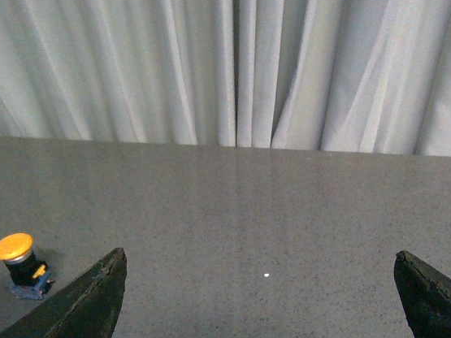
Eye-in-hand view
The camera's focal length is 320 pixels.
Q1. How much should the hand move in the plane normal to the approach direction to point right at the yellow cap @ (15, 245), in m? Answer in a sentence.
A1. The sideways and vertical offset from the gripper's axis to the yellow cap @ (15, 245) is 0.244 m to the left and 0.158 m down.

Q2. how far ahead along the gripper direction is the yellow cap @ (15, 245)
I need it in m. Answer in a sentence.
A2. Projected onto the approach axis, the distance from the fingertips to the yellow cap @ (15, 245) comes to 0.190 m.

